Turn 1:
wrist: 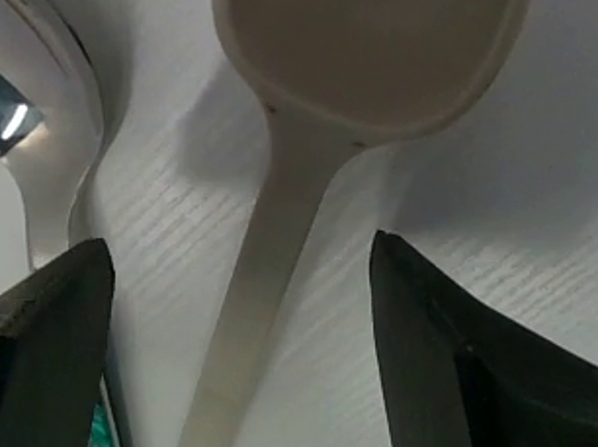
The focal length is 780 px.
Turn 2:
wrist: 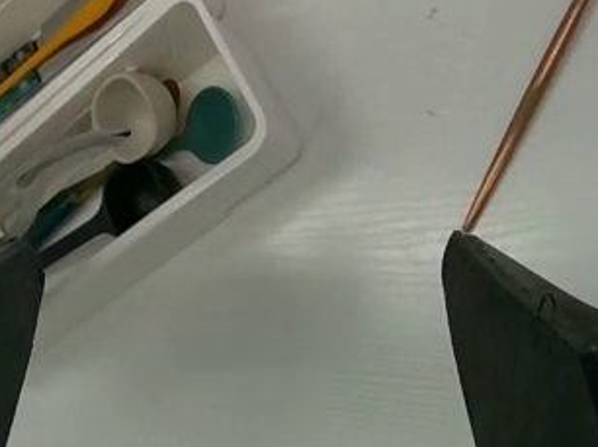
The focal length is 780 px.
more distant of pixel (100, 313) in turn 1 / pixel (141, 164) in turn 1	Pixel (141, 164) in turn 1
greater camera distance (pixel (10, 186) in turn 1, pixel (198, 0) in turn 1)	Pixel (10, 186) in turn 1
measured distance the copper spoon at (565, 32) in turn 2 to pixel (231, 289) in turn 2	8 inches
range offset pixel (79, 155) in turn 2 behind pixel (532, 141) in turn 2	4 inches
